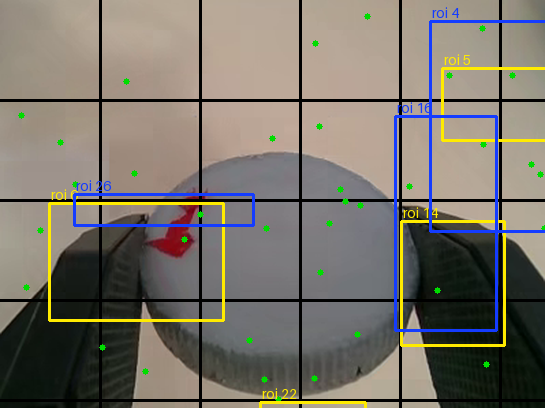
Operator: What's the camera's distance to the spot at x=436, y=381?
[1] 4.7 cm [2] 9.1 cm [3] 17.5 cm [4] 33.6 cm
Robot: 2
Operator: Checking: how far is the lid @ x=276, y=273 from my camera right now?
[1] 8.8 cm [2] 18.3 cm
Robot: 1
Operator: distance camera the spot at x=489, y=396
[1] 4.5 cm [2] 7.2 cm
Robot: 2
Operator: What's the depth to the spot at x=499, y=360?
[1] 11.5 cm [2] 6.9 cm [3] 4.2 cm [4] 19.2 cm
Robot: 2
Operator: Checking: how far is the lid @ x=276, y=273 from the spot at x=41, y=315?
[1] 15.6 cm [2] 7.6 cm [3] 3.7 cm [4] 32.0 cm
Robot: 3
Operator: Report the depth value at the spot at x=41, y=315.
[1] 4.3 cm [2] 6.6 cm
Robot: 2
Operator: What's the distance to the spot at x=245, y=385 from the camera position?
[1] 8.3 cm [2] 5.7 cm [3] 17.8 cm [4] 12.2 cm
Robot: 1
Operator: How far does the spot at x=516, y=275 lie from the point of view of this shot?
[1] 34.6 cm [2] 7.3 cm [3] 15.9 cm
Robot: 2
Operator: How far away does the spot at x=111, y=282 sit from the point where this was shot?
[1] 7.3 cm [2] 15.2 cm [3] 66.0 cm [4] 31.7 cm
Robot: 1
